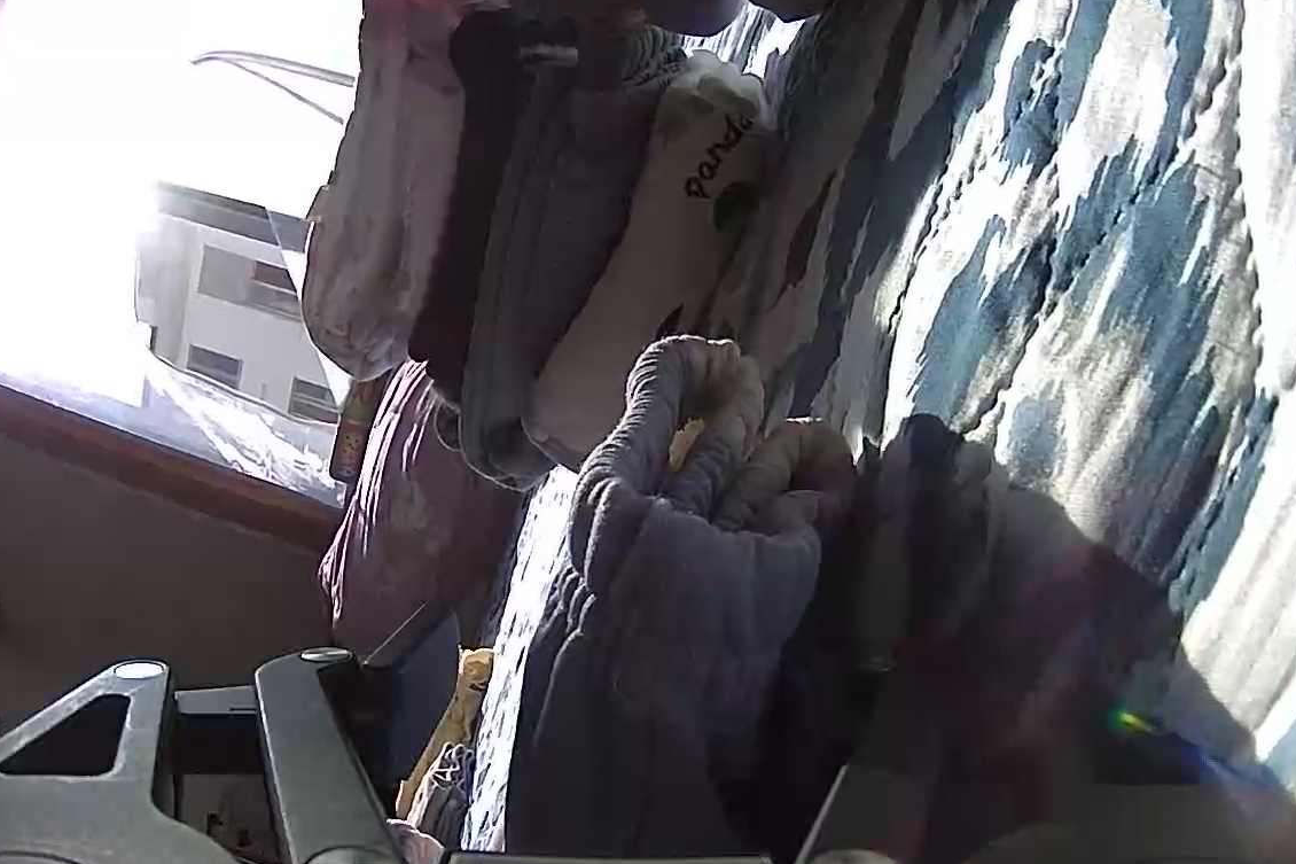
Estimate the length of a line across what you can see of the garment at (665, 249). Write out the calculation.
Physical size ≈ 20.5 cm
Opposite edges: (570, 467), (743, 73)
Size in the image = sqrt((743 - 570)^2 + (467 - 73)^2) = 430 px
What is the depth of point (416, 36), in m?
0.41
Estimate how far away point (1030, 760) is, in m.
0.09
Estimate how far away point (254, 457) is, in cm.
202.3
